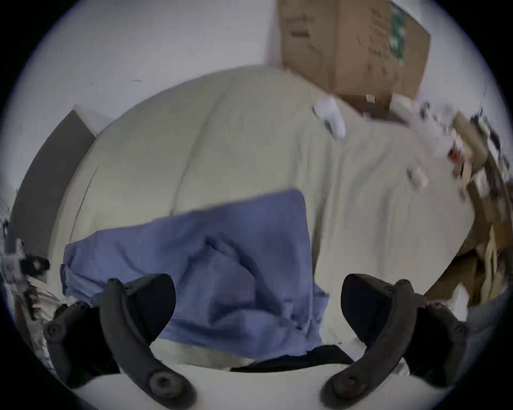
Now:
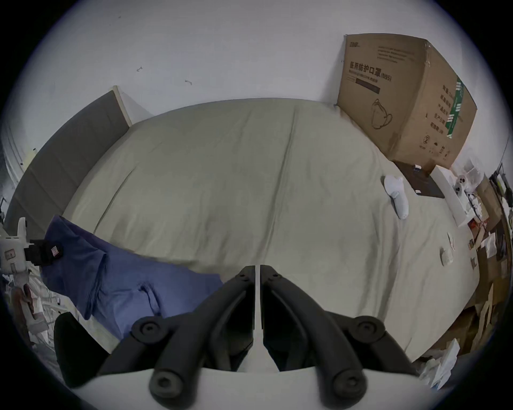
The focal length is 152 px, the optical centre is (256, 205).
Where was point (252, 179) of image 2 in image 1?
[178, 138]
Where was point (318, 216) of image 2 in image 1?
[230, 148]
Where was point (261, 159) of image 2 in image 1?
[189, 121]
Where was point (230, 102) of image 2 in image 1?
[177, 86]
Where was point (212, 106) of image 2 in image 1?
[161, 95]
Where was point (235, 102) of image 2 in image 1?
[181, 85]
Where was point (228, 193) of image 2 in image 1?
[159, 154]
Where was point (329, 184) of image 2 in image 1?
[247, 122]
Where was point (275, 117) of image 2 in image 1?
[211, 87]
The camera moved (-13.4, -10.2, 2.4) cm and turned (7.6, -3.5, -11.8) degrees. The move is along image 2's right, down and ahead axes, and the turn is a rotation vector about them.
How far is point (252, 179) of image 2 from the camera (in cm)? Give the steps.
Match in image 1: (178, 138)
Lens distortion: too large to triangulate
Estimated depth ≈ 33.9 cm
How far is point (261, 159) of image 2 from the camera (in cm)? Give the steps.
Match in image 1: (189, 121)
Lens distortion: too large to triangulate
Estimated depth ≈ 38.1 cm
